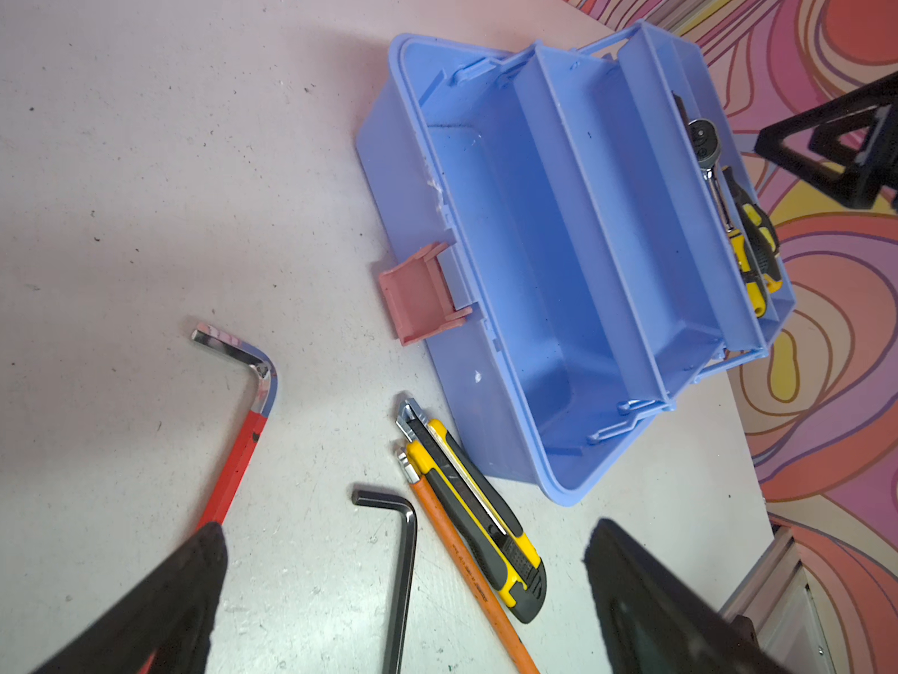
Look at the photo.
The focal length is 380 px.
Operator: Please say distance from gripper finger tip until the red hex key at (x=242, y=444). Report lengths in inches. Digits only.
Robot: 4.9
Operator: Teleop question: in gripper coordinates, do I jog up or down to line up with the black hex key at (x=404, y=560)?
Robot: down
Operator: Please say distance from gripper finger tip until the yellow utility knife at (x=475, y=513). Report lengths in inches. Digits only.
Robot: 6.7
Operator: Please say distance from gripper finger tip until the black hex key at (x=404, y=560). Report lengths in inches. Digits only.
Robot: 5.9
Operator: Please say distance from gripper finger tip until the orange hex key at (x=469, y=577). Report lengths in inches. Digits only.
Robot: 7.1
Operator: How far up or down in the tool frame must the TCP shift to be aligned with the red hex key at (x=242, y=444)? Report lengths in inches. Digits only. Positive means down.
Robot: 1.7
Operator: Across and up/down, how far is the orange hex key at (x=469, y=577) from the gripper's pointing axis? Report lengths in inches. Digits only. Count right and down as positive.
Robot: 1.7, 6.0
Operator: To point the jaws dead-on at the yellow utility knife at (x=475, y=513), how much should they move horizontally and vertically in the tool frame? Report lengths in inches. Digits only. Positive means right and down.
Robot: 1.9, 4.8
